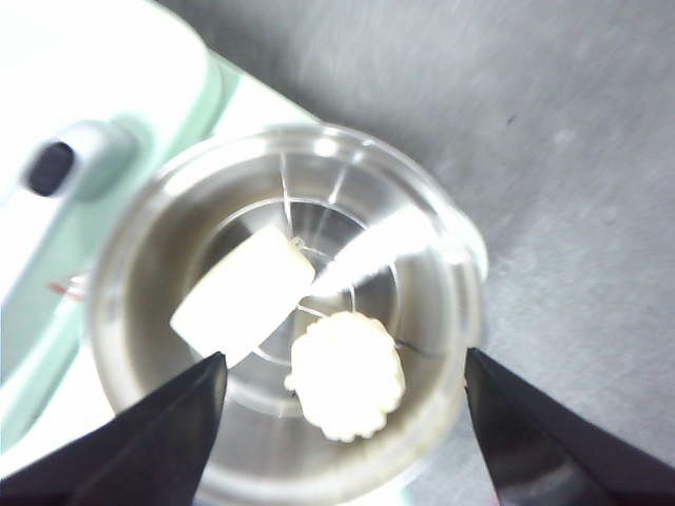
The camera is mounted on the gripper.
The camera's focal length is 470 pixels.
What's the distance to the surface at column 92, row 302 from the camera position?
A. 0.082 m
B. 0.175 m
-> B.
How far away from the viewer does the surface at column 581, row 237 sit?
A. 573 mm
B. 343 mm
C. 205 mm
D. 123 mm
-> B.
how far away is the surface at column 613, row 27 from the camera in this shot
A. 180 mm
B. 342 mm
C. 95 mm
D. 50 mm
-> B.
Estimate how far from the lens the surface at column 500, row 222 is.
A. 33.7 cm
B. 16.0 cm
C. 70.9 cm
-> A.
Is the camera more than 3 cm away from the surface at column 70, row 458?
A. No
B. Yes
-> B.
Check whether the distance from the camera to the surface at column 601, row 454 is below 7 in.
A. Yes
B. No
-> A.
